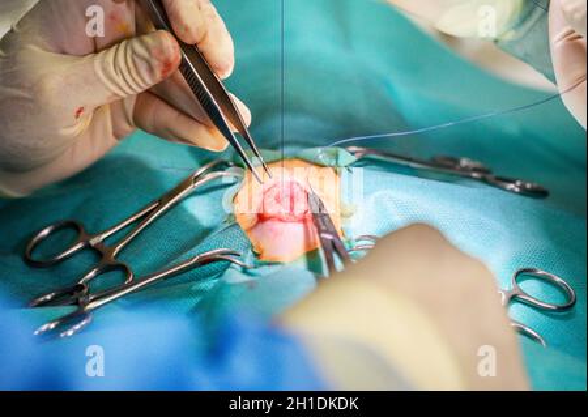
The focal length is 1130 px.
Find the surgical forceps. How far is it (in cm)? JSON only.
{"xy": [111, 232], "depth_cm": 51.2}
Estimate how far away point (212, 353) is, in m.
0.46
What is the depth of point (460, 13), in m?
0.50
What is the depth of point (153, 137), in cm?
52.2
